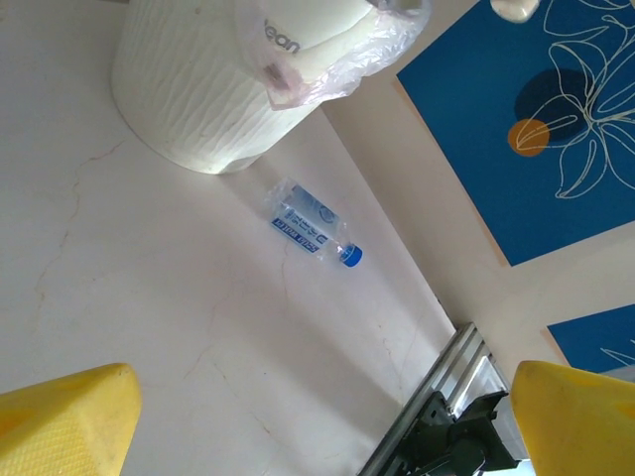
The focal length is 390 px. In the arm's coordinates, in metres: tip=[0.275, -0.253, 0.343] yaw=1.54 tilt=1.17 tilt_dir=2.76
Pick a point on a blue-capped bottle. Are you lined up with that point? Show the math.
Blue-capped bottle: pixel (301, 217)
Where the gripper would land if lowered vertically: (67, 462)
Gap right in the image ≈ 0.177 m
Gap up in the image ≈ 0.289 m
Image right, in the arm's axes = (cos(yaw), sin(yaw)) = (cos(1.54), sin(1.54)) = (0.031, 1.000)
Image up, in the arm's axes = (-sin(yaw), cos(yaw)) = (-1.000, 0.031)
Move = gap right × image right + gap up × image up = 0.177 × (0.031, 1.000) + 0.289 × (-1.000, 0.031) = (-0.284, 0.186) m
Goal = tip + move = (0.275, -0.253) + (-0.284, 0.186) = (-0.009, -0.067) m
Distance to move = √((-0.284)² + 0.186²) = 0.339 m
Lined up (within 0.02 m)? 0.339 ≥ 0.02, so no
